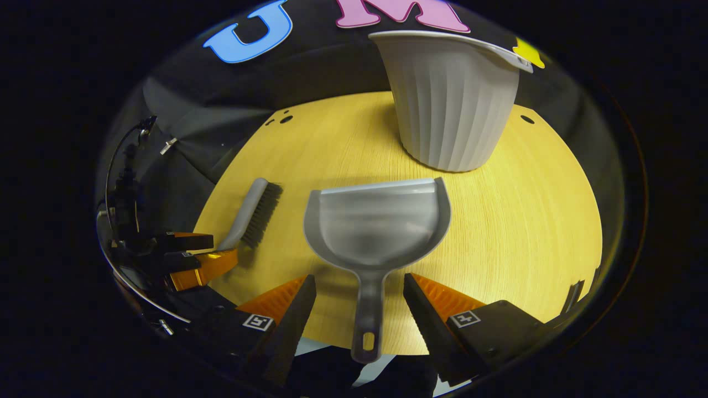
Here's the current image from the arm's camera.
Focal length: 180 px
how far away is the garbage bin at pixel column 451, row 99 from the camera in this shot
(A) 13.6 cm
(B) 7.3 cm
(A) 13.6 cm
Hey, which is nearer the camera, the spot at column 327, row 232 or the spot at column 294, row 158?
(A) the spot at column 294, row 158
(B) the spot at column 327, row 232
(B) the spot at column 327, row 232
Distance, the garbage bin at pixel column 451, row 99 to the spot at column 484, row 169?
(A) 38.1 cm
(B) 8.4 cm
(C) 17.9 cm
(C) 17.9 cm
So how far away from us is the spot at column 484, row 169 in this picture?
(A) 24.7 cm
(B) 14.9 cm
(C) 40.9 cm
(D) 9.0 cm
(A) 24.7 cm
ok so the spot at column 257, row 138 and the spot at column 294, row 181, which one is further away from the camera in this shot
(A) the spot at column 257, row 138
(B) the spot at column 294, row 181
(A) the spot at column 257, row 138
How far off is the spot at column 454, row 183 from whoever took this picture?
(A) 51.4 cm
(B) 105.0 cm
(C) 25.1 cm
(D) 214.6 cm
(C) 25.1 cm
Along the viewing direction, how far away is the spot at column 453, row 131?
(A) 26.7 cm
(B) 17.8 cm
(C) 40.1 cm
(B) 17.8 cm
